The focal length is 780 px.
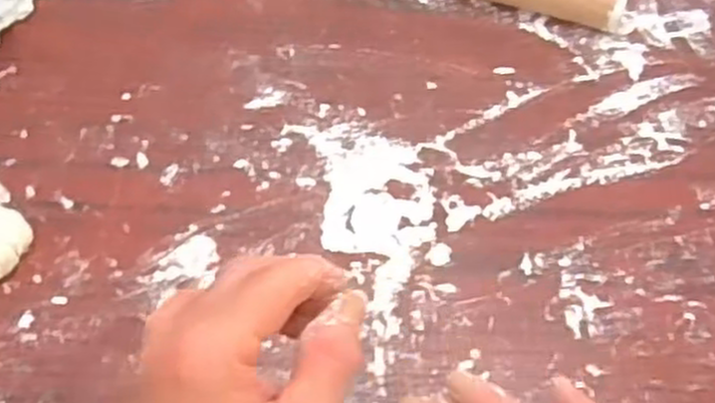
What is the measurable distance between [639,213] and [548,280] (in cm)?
7.1

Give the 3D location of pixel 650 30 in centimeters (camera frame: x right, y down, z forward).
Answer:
(20.4, -11.9, 51.5)

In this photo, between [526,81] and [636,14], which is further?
[636,14]

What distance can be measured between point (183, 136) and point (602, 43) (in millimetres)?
279

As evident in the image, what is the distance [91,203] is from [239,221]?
0.08 metres

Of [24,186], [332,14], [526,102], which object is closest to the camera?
[24,186]

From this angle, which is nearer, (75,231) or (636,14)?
(75,231)

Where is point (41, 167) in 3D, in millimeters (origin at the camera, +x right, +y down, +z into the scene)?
(-170, -21, 434)

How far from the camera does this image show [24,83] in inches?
18.75

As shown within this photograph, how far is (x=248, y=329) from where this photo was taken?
0.845 feet

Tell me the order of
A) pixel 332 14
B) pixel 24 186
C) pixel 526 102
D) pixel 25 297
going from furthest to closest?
pixel 332 14 > pixel 526 102 > pixel 24 186 > pixel 25 297

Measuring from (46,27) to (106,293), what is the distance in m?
0.22

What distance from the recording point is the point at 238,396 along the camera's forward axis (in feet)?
0.82

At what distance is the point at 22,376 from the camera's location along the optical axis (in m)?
0.36

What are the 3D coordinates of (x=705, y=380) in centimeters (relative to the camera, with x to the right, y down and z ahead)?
(15.8, 8.0, 35.4)

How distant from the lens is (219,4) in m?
0.53

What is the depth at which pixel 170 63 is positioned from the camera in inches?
19.27

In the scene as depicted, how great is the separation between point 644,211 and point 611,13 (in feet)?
0.50

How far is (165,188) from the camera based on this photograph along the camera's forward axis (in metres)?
0.42

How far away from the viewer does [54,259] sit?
0.40 m

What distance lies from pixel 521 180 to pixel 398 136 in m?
0.07

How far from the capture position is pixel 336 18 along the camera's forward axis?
515mm
